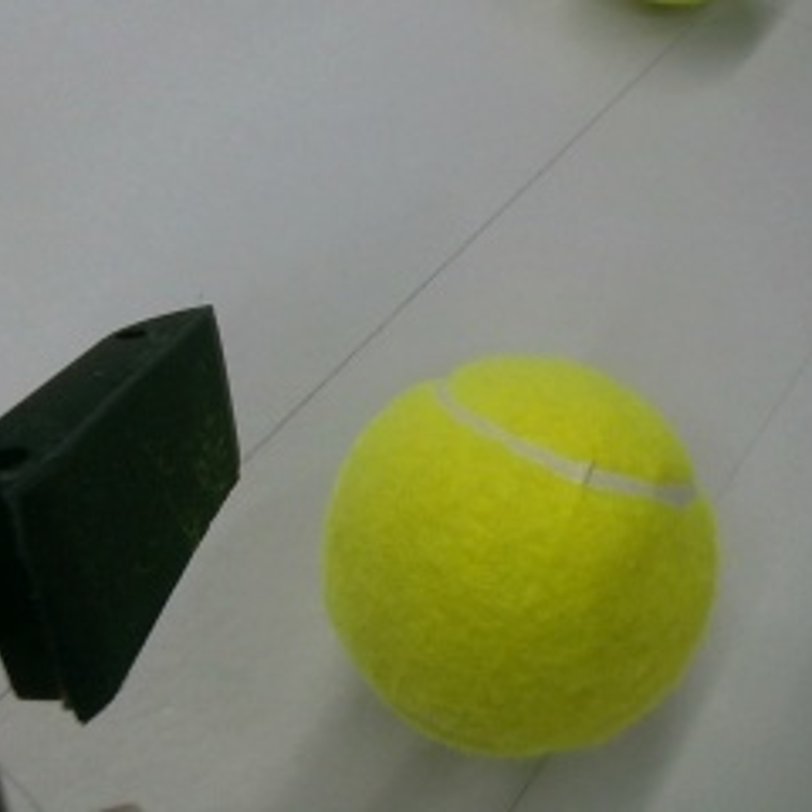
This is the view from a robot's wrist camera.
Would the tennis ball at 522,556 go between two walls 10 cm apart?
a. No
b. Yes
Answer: b.
